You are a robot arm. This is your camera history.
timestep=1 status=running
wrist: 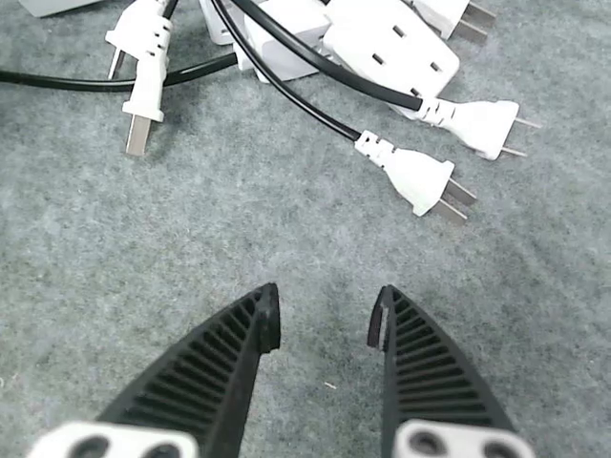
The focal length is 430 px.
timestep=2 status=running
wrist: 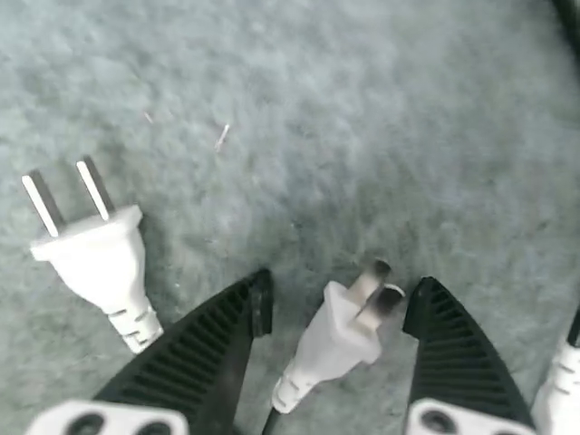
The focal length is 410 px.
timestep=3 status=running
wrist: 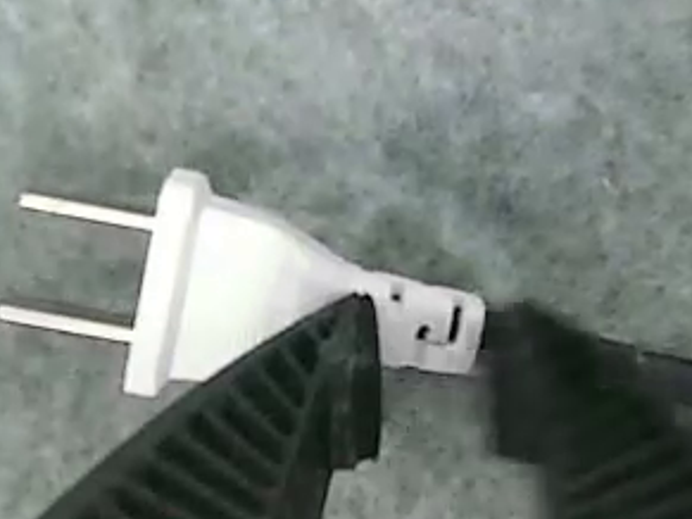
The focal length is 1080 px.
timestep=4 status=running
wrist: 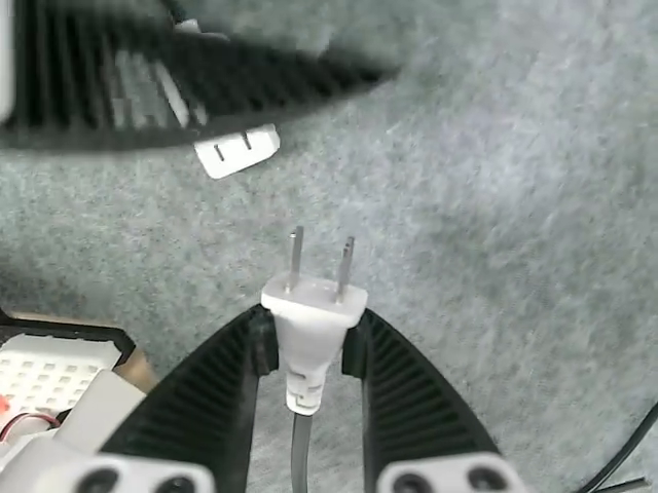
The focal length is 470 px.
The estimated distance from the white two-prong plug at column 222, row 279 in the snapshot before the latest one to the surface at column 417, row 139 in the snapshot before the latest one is 3 centimeters.
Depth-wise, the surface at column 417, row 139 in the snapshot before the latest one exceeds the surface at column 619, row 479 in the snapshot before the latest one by 3 centimeters.
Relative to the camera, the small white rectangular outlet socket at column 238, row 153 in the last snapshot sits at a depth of 19 centimeters.
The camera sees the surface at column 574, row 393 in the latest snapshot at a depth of 27 centimeters.
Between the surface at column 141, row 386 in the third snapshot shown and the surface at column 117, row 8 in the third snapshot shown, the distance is 4 centimeters.
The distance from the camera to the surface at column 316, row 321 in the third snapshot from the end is 12 centimeters.
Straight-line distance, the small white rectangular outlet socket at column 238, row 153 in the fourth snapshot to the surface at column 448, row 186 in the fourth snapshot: 10 centimeters.
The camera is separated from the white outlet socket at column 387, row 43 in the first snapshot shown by 20 centimeters.
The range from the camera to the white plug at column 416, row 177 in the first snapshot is 18 centimeters.
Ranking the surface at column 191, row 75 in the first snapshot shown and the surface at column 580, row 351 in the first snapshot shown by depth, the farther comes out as the surface at column 191, row 75 in the first snapshot shown.
